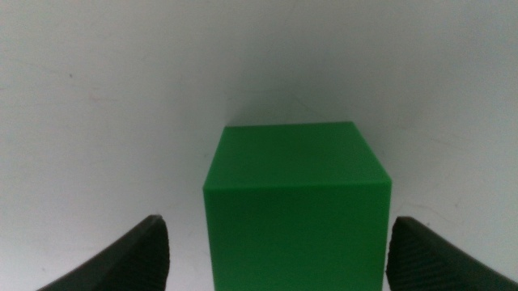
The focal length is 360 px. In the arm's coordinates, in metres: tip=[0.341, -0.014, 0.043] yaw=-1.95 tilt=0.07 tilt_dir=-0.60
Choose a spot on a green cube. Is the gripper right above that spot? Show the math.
Green cube: pixel (297, 186)
Where the gripper would land: (276, 246)
Error right in the image ≈ 0.003 m
Error up in the image ≈ 0.029 m
Image right, in the arm's axes = (cos(yaw), sin(yaw)) = (cos(-1.95), sin(-1.95)) = (-0.370, -0.929)
Image up, in the arm's axes = (-sin(yaw), cos(yaw)) = (0.929, -0.370)
Move = error right × image right + error up × image up = 0.003 × (-0.370, -0.929) + 0.029 × (0.929, -0.370) = (0.026, -0.014) m
Goal = tip + move = (0.341, -0.014) + (0.026, -0.014) = (0.367, -0.028) m
Length of the move = √(0.026² + (-0.014)²) = 0.030 m
Lined up (within 0.02 m)? 0.030 ≥ 0.02, so no
